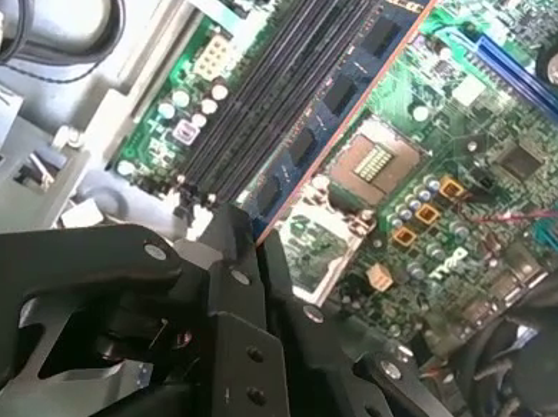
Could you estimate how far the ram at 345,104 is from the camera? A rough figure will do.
around 6 inches
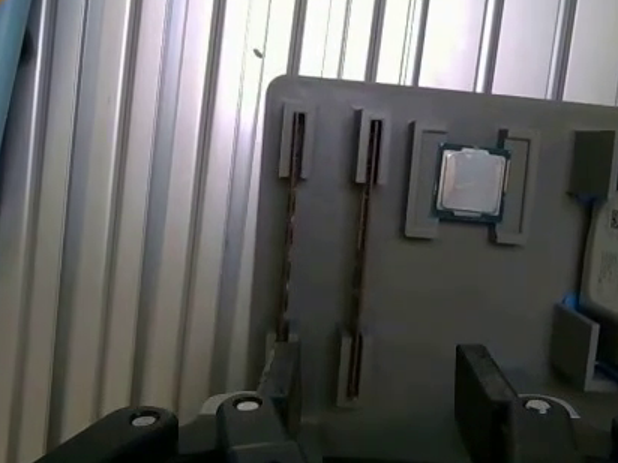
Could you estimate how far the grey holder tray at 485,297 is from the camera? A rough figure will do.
around 12 inches
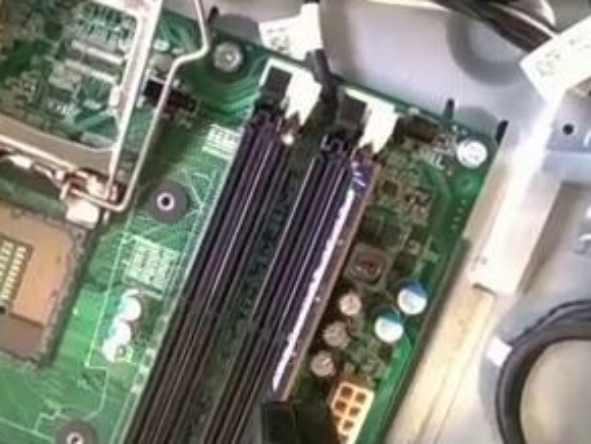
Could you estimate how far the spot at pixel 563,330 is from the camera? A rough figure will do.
around 9 inches
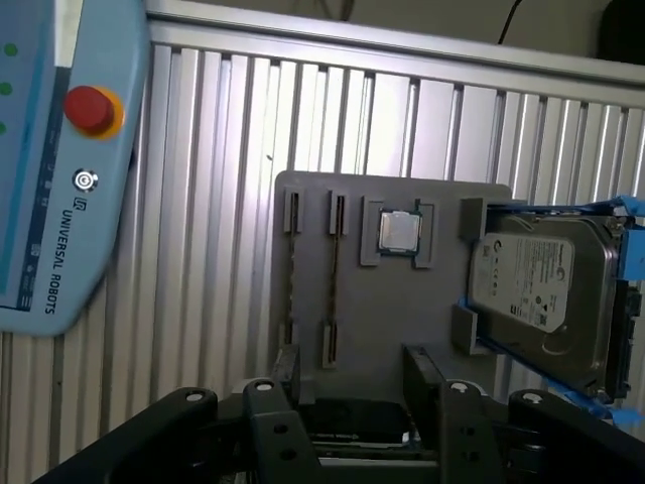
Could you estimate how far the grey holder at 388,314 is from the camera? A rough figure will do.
around 14 inches
